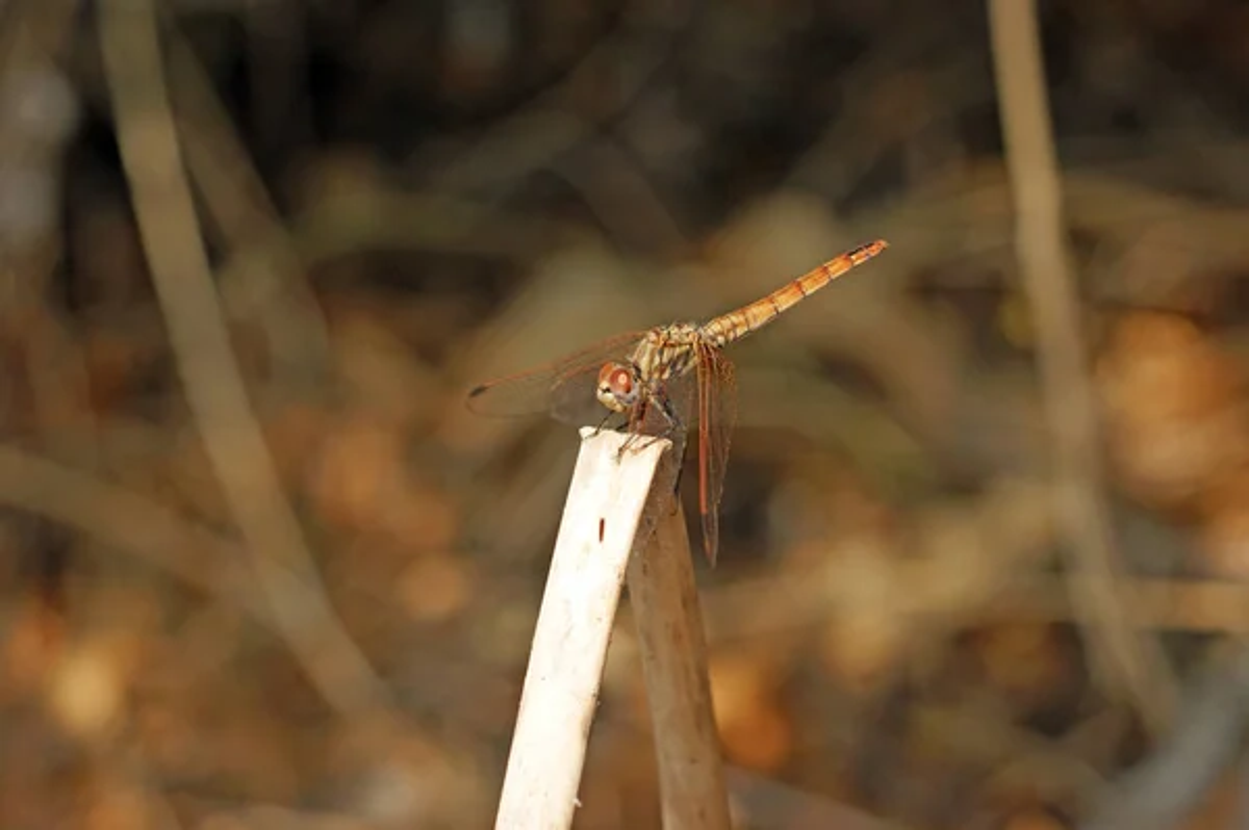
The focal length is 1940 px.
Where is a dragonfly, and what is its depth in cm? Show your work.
Position in the image: (660, 381)
Opposite edges: (473, 410), (885, 244)
Size in the image = sqrt((885 - 473)^2 + (410 - 244)^2) = 444 px
Physical size: about 4.5 cm
Depth = focal length * physical size / size in the image = 1940 * 4.5 / 444 = 19.7 cm
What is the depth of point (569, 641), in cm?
15.7
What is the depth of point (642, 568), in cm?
16.6
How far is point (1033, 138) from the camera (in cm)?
27.8
